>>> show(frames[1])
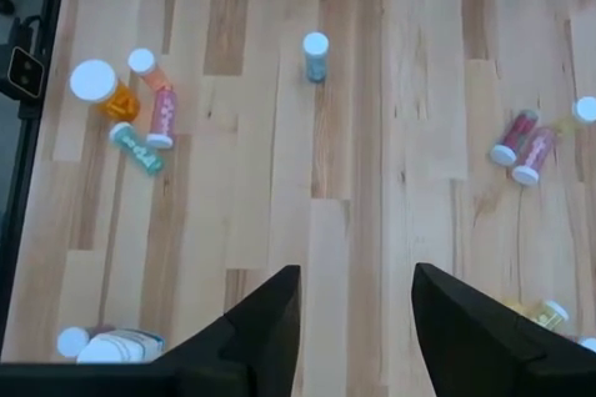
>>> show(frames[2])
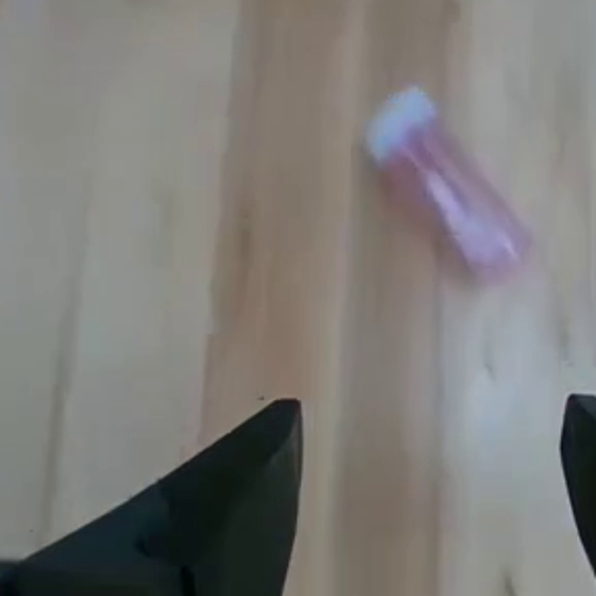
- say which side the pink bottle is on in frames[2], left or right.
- Right
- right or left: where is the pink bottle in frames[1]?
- Right
